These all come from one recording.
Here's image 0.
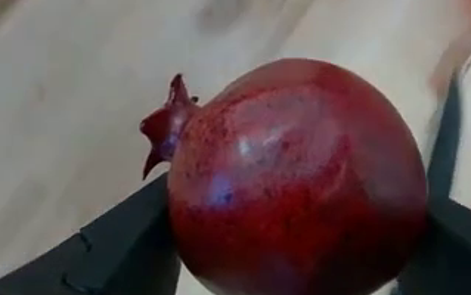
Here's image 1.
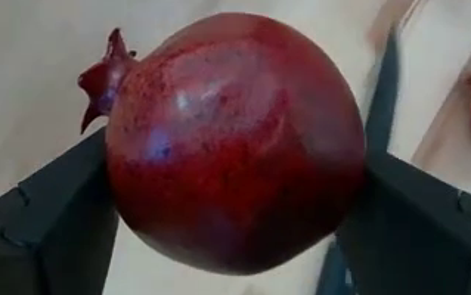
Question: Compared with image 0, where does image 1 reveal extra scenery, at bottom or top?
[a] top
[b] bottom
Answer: b

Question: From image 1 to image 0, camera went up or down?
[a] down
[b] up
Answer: b

